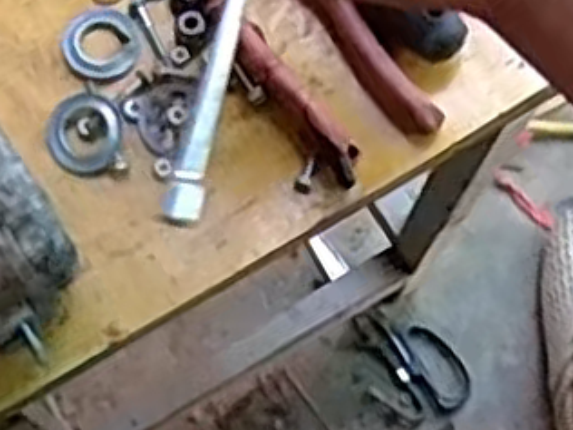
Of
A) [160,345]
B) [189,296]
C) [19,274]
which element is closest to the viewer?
[19,274]

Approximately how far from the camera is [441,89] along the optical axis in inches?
18.76

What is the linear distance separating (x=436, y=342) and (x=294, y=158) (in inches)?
17.99

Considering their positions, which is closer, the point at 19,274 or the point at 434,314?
the point at 19,274

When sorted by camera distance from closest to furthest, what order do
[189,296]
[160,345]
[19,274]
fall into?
1. [19,274]
2. [189,296]
3. [160,345]

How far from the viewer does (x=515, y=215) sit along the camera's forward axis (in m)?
0.92

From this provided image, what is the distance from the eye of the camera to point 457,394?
88.1 centimetres

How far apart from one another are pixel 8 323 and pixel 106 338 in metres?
0.06

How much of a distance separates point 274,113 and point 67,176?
89mm

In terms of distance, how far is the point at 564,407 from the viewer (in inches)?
33.68

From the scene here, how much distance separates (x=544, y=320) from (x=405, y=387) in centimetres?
12.1

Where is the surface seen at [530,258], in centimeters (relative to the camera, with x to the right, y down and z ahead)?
(19.2, 3.5, 91.9)

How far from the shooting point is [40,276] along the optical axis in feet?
1.26

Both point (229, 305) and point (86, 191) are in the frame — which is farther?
point (229, 305)

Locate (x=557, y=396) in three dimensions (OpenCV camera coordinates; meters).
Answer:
(0.201, 0.135, 0.863)

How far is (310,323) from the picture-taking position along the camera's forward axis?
31.64 inches

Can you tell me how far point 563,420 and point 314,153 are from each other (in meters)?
0.48

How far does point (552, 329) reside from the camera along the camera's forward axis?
2.909 feet

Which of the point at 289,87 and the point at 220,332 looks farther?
the point at 220,332

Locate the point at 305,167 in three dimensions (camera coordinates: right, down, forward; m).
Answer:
(0.007, -0.019, 0.463)

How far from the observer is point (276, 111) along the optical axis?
47.0cm

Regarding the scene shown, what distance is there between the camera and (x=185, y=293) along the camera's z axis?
44.7cm

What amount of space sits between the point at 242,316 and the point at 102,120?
0.45 m
